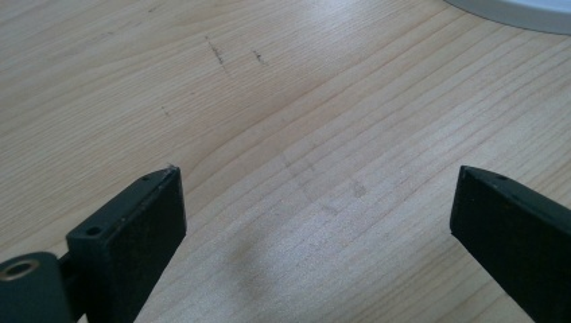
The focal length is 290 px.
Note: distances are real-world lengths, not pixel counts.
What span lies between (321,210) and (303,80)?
0.077m

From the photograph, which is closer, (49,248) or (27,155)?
(49,248)

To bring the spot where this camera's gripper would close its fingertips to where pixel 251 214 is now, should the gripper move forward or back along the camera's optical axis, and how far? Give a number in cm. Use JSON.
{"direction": "forward", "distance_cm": 2.4}

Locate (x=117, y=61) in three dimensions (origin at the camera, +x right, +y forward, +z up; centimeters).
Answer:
(-11.3, 19.6, 6.8)

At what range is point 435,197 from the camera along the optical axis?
0.129 meters

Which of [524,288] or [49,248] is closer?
[524,288]

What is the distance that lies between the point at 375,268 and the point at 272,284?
0.142 ft

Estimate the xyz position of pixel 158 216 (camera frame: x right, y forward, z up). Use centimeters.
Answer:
(-3.4, 7.7, -1.4)

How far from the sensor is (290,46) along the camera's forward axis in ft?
0.592

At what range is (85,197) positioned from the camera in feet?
0.507

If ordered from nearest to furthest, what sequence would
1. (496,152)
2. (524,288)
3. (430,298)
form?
(524,288) < (430,298) < (496,152)

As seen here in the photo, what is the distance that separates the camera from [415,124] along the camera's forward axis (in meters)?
0.146

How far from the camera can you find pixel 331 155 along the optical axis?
14.5 cm

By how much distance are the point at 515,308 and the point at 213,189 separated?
134mm

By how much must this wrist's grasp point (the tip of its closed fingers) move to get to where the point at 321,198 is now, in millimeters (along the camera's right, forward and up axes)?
(7, 23, -10)

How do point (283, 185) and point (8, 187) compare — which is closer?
point (283, 185)

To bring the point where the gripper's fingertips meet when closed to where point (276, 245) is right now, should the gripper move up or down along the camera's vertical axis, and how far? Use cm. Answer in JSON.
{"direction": "down", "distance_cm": 3.0}

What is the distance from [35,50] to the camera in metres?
0.213

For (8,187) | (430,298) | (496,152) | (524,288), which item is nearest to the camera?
(524,288)

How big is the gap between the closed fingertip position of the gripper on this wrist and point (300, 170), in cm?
3.1

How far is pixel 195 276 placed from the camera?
12.9 cm

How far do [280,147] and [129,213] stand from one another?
0.305 ft

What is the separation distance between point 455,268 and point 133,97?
193mm

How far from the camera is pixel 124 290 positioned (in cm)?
6.2

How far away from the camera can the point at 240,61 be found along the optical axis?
181 millimetres

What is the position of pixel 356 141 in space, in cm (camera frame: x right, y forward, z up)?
(3.5, 14.6, 1.0)

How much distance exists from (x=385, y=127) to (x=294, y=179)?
5.4 centimetres
